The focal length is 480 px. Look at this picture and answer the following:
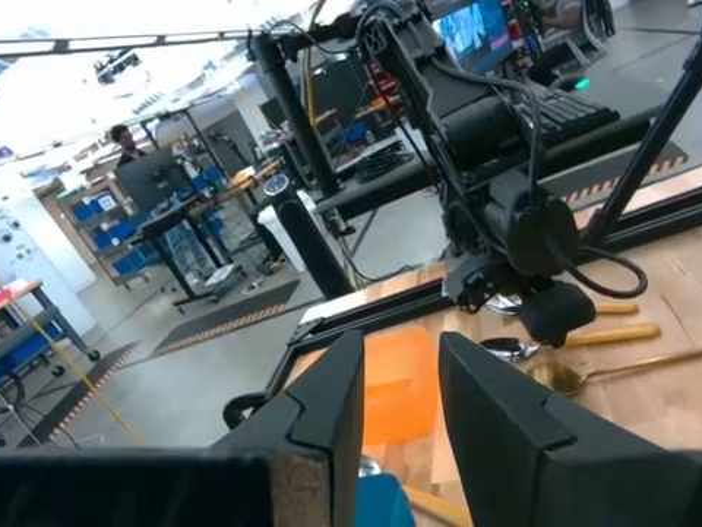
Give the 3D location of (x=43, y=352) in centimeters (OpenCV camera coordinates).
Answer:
(-263.1, 75.8, 405.5)

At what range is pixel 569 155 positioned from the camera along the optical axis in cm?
95.2

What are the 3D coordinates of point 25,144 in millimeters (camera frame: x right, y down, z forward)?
(-3305, -1209, 4836)

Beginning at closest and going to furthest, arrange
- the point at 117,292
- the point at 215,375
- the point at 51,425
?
the point at 215,375 → the point at 51,425 → the point at 117,292

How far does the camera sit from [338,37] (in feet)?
3.600

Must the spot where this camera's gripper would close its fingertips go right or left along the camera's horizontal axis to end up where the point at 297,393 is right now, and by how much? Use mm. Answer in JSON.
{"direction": "left", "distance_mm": 20}

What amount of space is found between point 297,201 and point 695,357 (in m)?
1.794

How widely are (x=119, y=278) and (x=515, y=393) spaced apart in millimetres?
6185

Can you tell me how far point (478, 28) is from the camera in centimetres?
117.6

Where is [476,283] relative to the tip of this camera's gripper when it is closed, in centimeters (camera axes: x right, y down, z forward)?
(11.4, 0.0, 36.5)

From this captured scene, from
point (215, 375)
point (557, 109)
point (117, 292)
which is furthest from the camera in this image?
point (117, 292)

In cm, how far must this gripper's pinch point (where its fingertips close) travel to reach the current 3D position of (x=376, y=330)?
67.2

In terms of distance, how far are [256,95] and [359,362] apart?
5562 mm

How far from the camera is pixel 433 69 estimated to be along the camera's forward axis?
0.471 meters

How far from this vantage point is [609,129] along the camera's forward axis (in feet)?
2.999

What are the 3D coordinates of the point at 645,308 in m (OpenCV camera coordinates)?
(0.330, 0.050, 0.521)

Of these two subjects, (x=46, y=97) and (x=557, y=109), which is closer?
(x=557, y=109)

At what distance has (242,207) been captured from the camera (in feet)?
16.683

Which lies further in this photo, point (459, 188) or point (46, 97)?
point (46, 97)

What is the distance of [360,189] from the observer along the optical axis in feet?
3.676

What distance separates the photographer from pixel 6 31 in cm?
316.6

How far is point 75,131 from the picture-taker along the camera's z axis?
16.237ft

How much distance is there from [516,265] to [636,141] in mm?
713

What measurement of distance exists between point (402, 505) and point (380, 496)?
2.7cm

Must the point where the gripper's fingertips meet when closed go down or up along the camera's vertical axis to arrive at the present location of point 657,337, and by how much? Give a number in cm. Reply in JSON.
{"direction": "down", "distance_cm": 5.6}

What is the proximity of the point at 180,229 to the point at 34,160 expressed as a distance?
1.744m

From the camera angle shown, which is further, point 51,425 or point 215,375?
point 51,425
